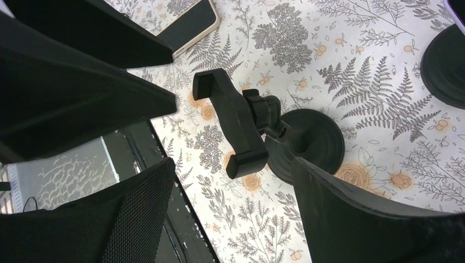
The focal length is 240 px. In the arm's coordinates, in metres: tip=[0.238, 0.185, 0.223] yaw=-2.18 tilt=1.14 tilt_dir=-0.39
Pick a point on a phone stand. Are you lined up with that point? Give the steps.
Phone stand: at (443, 60)
Spot straight below the gripper: (233, 163)
Error right in the image ≈ 0.179 m
Error up in the image ≈ 0.130 m
Image right, in the arm's axes = (cos(yaw), sin(yaw)) = (cos(-2.18), sin(-2.18)) = (-0.572, -0.820)
Image up, in the arm's axes = (-sin(yaw), cos(yaw)) = (0.820, -0.572)
Move = error right × image right + error up × image up = 0.179 × (-0.572, -0.820) + 0.130 × (0.820, -0.572) = (0.004, -0.221) m
Goal = tip + move = (0.238, 0.185) + (0.004, -0.221) = (0.242, -0.036) m
Length of the move = √(0.004² + (-0.221)²) = 0.221 m
Lined up (within 0.02 m)? 0.221 ≥ 0.02, so no
